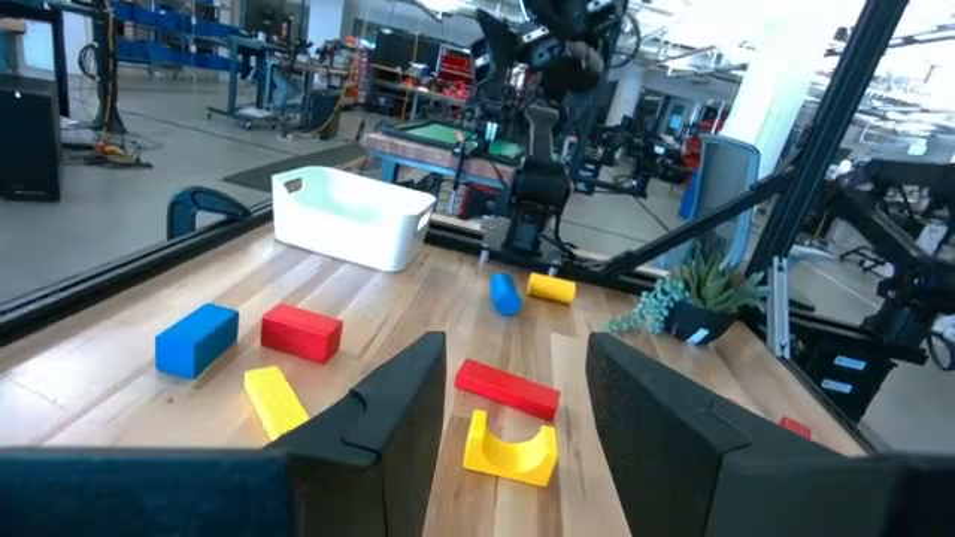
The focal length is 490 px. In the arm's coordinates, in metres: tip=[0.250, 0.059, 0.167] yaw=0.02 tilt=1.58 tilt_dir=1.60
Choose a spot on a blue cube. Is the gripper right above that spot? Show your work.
Blue cube: pixel (200, 336)
Spot straight below the gripper: below the picture
Error right in the picture ≈ -0.194 m
Error up in the picture ≈ 0.225 m
Picture right, in the arm's axes = (cos(yaw), sin(yaw)) = (cos(0.02), sin(0.02)) = (1.000, 0.020)
Picture up, in the arm's axes = (-sin(yaw), cos(yaw)) = (-0.020, 1.000)
Move = error right · picture right + error up · picture up = -0.194 · (1.000, 0.020) + 0.225 · (-0.020, 1.000) = (-0.199, 0.221) m
Target = tip + move = (0.250, 0.059) + (-0.199, 0.221) = (0.051, 0.280) m
Distance to move = √((-0.199)² + 0.221²) = 0.297 m
Lined up (within 0.02 m)? 0.297 ≥ 0.02, so no
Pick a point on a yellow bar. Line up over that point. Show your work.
Yellow bar: pixel (276, 403)
Spot straight below the gripper: below the picture
Error right in the picture ≈ -0.118 m
Error up in the picture ≈ 0.186 m
Picture right, in the arm's axes = (cos(yaw), sin(yaw)) = (cos(0.02), sin(0.02)) = (1.000, 0.020)
Picture up, in the arm's axes = (-sin(yaw), cos(yaw)) = (-0.020, 1.000)
Move = error right · picture right + error up · picture up = -0.118 · (1.000, 0.020) + 0.186 · (-0.020, 1.000) = (-0.122, 0.184) m
Target = tip + move = (0.250, 0.059) + (-0.122, 0.184) = (0.128, 0.243) m
Distance to move = √((-0.122)² + 0.184²) = 0.221 m
Lined up already (within 0.02 m)? 0.221 ≥ 0.02, so no
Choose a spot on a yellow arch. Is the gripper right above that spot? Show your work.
Yellow arch: pixel (523, 461)
Spot straight below the gripper: below the picture
Error right in the picture ≈ 0.059 m
Error up in the picture ≈ 0.181 m
Picture right, in the arm's axes = (cos(yaw), sin(yaw)) = (cos(0.02), sin(0.02)) = (1.000, 0.020)
Picture up, in the arm's axes = (-sin(yaw), cos(yaw)) = (-0.020, 1.000)
Move = error right · picture right + error up · picture up = 0.059 · (1.000, 0.020) + 0.181 · (-0.020, 1.000) = (0.055, 0.182) m
Target = tip + move = (0.250, 0.059) + (0.055, 0.182) = (0.305, 0.241) m
Distance to move = √(0.055² + 0.182²) = 0.190 m
Lined up (within 0.02 m)? 0.190 ≥ 0.02, so no
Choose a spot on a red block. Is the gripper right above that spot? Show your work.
Red block: pixel (485, 381)
Spot straight below the gripper: below the picture
Error right in the picture ≈ 0.030 m
Error up in the picture ≈ 0.266 m
Picture right, in the arm's axes = (cos(yaw), sin(yaw)) = (cos(0.02), sin(0.02)) = (1.000, 0.020)
Picture up, in the arm's axes = (-sin(yaw), cos(yaw)) = (-0.020, 1.000)
Move = error right · picture right + error up · picture up = 0.030 · (1.000, 0.020) + 0.266 · (-0.020, 1.000) = (0.025, 0.267) m
Target = tip + move = (0.250, 0.059) + (0.025, 0.267) = (0.275, 0.326) m
Distance to move = √(0.025² + 0.267²) = 0.268 m
Lined up (within 0.02 m)? 0.268 ≥ 0.02, so no
